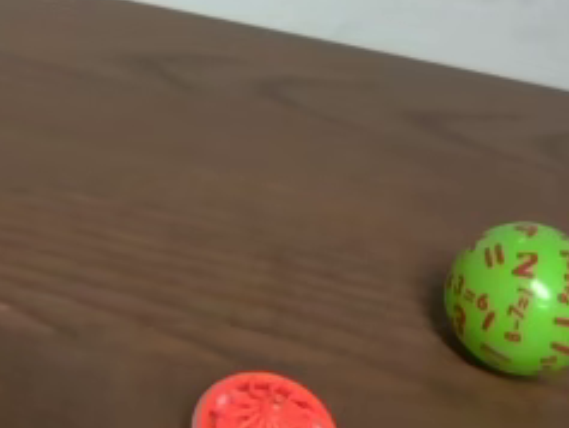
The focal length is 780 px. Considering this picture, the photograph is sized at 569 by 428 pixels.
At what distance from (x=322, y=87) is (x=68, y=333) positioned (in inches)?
11.35

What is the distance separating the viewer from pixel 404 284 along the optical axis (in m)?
0.397

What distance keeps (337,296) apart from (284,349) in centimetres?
4.8

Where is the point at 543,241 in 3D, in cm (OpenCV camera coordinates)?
(10.8, 1.1, 33.5)

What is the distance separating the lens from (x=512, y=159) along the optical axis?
1.743 ft

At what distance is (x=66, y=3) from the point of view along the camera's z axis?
1.822ft

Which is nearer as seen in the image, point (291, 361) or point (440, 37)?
point (291, 361)

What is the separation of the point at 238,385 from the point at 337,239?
0.458 ft

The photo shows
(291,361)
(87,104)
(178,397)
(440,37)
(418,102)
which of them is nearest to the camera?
(178,397)

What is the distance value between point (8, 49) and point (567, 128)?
15.92 inches

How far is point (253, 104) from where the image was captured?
0.501 meters

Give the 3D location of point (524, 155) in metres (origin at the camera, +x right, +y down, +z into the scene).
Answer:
(0.162, -0.041, 0.538)

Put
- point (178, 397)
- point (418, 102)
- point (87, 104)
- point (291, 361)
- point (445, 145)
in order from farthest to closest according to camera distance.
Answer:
point (418, 102)
point (445, 145)
point (87, 104)
point (291, 361)
point (178, 397)

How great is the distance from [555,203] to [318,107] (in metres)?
0.162

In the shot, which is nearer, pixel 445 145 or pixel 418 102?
pixel 445 145

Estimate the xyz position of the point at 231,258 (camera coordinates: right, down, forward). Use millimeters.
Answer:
(-26, 21, 378)

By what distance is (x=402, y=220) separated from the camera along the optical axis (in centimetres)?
44.1

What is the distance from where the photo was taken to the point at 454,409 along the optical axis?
0.340m

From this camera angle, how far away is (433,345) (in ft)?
1.203

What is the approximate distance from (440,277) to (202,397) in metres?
0.170

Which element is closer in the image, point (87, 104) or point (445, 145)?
point (87, 104)

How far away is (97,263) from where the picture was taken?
1.158ft

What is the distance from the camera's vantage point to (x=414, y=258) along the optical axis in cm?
41.5
